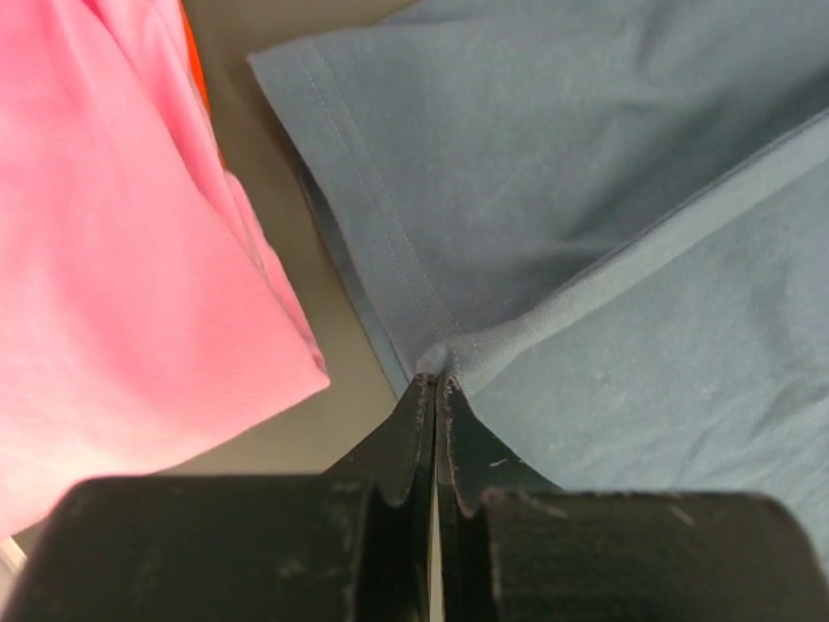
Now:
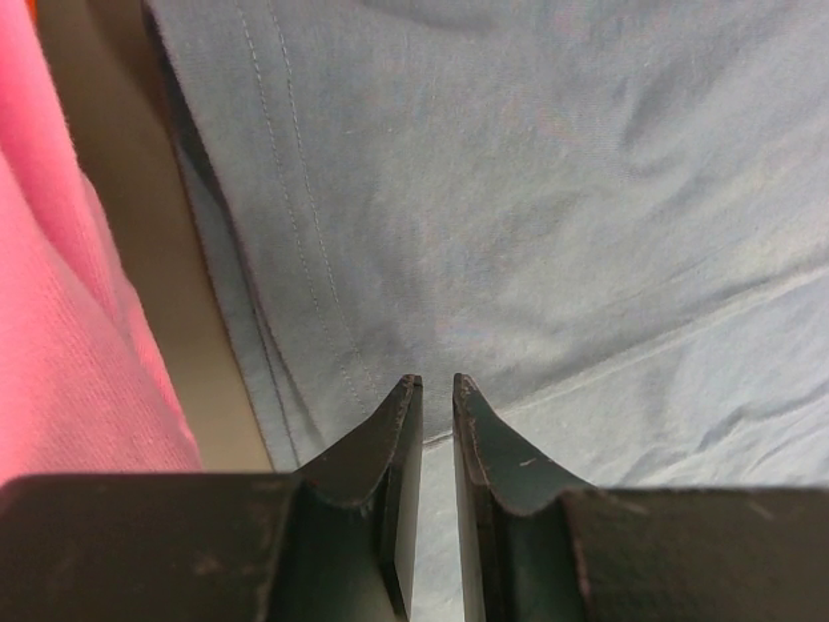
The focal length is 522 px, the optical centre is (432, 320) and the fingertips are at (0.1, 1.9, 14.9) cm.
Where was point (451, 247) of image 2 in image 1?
[505, 196]
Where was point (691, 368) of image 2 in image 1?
[806, 283]
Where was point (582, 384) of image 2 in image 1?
[672, 308]
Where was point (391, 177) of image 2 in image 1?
[433, 146]
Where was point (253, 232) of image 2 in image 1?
[343, 212]
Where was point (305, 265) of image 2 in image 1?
[385, 232]
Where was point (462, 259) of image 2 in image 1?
[518, 205]
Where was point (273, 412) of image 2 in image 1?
[385, 346]
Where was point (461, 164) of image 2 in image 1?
[484, 119]
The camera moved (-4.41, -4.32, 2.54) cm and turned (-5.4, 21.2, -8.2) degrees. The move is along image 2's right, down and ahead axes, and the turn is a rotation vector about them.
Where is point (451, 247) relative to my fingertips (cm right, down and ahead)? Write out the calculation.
In image 1: (505, 196)
Lens distortion: small
With the camera's turn undone = (505, 196) rotated by (5.4, -21.2, 8.2) degrees = (331, 139)
Parallax in x = 331 - 451 = -120 px
Pixels from centre = 331 - 432 = -101 px
Depth = (focal length · move right - pixels from centre · move ahead) / parallax = (522 · (-4.41) - (-101) · 2.54) / (-120) = (-2302.02 - (-256.54)) / (-120) = -2045.48 / (-120) = 17.0 cm
Right of the camera = (x - centre x) · depth / focal length = (451 - 432) · 17.0 / 522 = 0.6 cm
Down from the camera = (y - centre y) · depth / focal length = (247 - 320) · 17.0 / 522 = -2.4 cm
From the fingertips = (right, down, depth) - fingertips = (0.6, -2.4, 17.0) - (0.1, 1.9, 14.9) = (0.5, -4.3, 2.1) cm
Is that point where the fingertips would close? no
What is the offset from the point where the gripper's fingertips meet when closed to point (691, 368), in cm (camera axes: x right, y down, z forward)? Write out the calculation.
In image 1: (806, 283)
Lens distortion: small
With the camera's turn undone = (806, 283) rotated by (5.4, -21.2, 8.2) degrees = (572, 276)
Parallax in x = 572 - 691 = -119 px
Pixels from centre = 572 - 432 = 140 px
Depth = (focal length · move right - pixels from centre · move ahead) / parallax = (522 · (-4.41) - 140 · 2.54) / (-119) = (-2302.02 - 355.6) / (-119) = -2657.62 / (-119) = 22.3 cm
Right of the camera = (x - centre x) · depth / focal length = (691 - 432) · 22.3 / 522 = 11.1 cm
Down from the camera = (y - centre y) · depth / focal length = (368 - 320) · 22.3 / 522 = 2.1 cm
From the fingertips = (right, down, depth) - fingertips = (11.1, 2.1, 22.3) - (0.1, 1.9, 14.9) = (11.0, 0.2, 7.4) cm
Is that point where the fingertips would close? no
